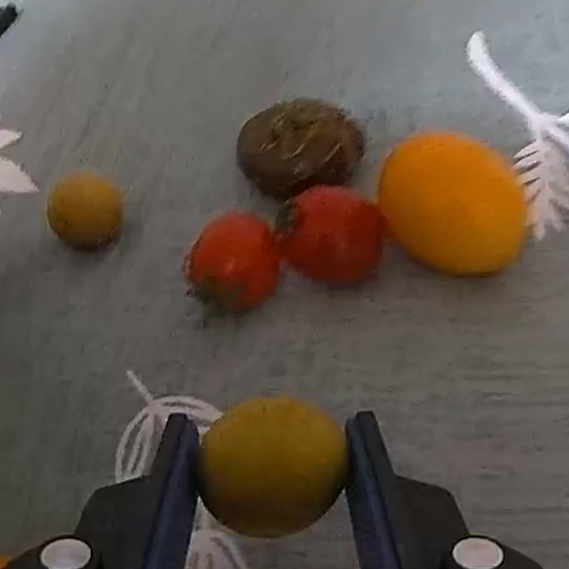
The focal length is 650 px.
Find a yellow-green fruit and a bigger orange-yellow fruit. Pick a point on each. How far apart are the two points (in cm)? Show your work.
Yellow-green fruit: at (274, 463), depth ~ 10.7 cm
Bigger orange-yellow fruit: at (449, 196), depth ~ 16.9 cm
Gap in the image plane ~ 7.1 cm
Depth gap = 16.9 - 10.7 = 6.2 cm
Total distance = sqrt(gap in the image plane**2 + depth gap**2) = sqrt(7.1**2 + 6.2**2) = 9.4 cm
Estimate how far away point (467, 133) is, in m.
0.221
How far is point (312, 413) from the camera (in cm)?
11.4
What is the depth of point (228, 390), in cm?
17.3
